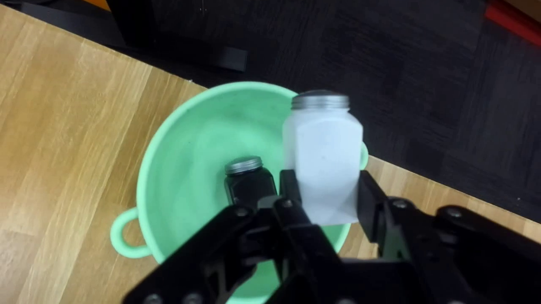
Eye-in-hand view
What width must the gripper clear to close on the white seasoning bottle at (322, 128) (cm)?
about 3.9 cm

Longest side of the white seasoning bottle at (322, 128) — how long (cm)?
about 7.0 cm

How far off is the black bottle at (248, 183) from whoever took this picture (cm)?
about 23.5 cm

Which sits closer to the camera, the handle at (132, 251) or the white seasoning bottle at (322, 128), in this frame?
the white seasoning bottle

